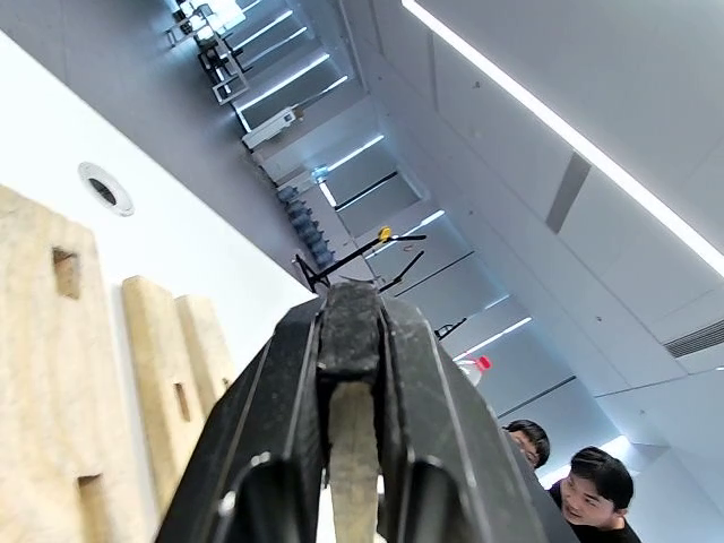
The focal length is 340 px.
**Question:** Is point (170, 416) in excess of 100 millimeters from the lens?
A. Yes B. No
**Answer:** A. Yes

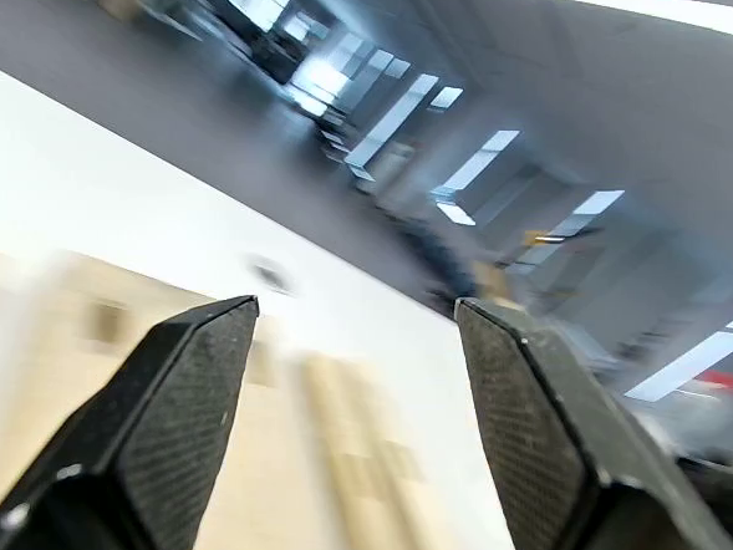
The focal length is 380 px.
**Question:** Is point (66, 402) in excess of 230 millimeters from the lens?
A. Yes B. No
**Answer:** B. No

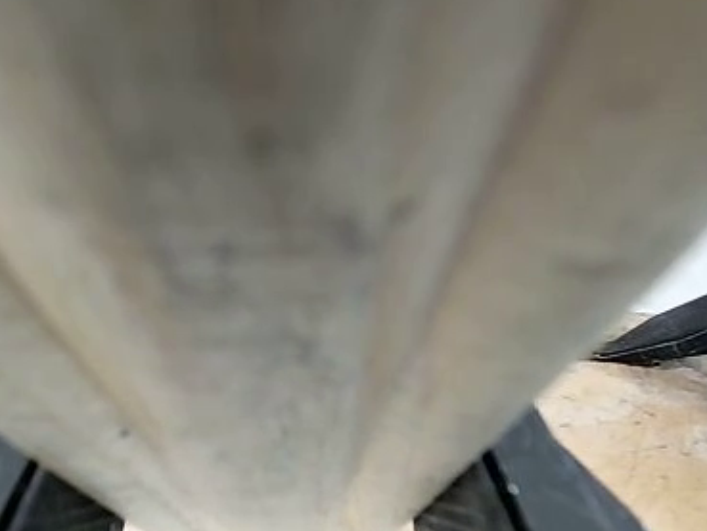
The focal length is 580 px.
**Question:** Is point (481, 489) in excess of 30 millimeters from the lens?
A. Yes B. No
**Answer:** A. Yes

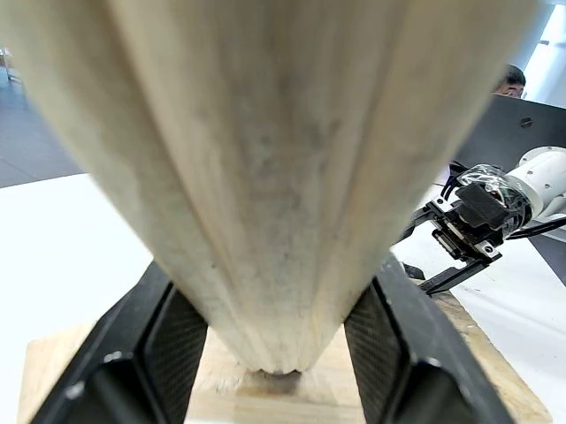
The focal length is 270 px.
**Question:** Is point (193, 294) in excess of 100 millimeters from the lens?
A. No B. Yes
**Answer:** A. No

